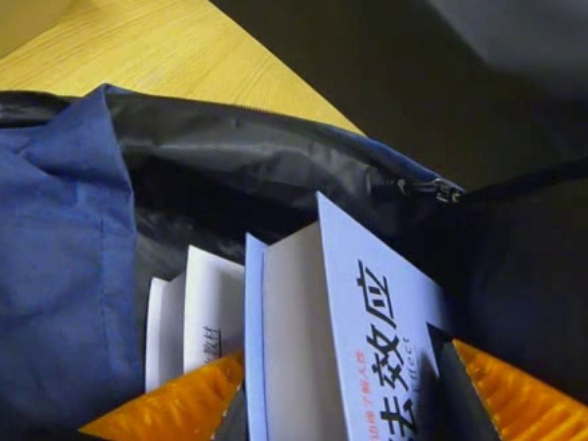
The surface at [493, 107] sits 42 centimeters from the camera.
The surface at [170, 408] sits 10 centimeters from the camera.
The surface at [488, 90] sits 41 centimeters from the camera.
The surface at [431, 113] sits 45 centimeters from the camera.
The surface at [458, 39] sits 38 centimeters from the camera.
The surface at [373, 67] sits 43 centimeters from the camera.
